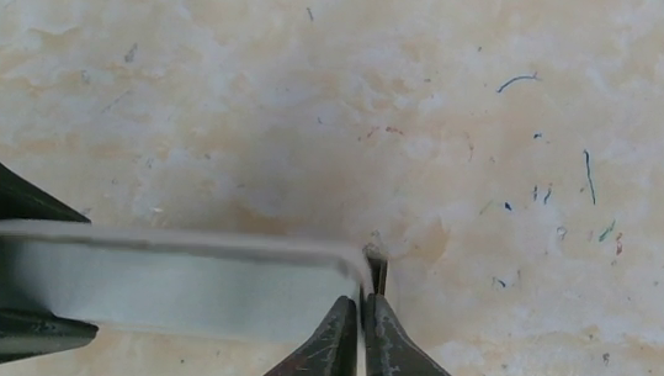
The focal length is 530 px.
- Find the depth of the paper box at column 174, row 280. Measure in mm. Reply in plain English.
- Relative to the camera, the paper box at column 174, row 280 sits at a depth of 165 mm.
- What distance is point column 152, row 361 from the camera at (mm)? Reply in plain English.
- The distance from the camera to point column 152, row 361 is 240 mm.
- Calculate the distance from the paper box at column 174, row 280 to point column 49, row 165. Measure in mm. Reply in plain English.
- distance from the paper box at column 174, row 280 to point column 49, row 165 is roughly 142 mm
